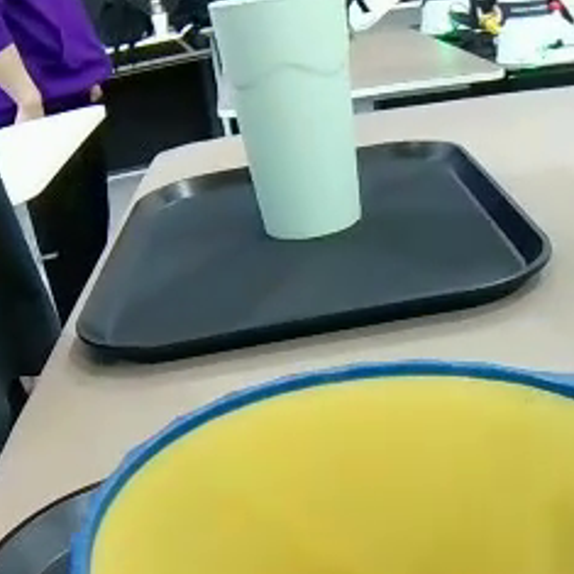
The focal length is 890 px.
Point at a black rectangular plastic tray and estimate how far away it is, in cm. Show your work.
Position in the image: (194, 284)
Edges: (96, 284), (519, 208)
Apparent size = √((519 − 96)² + (284 − 208)²) = 430 px
True size ≈ 26.5 cm
Depth = focal length × true size ÷ apparent size = 890 × 26.5 ÷ 430 = 54.8 cm
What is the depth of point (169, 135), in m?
4.124
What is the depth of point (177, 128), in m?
4.107
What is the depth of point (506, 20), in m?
1.813
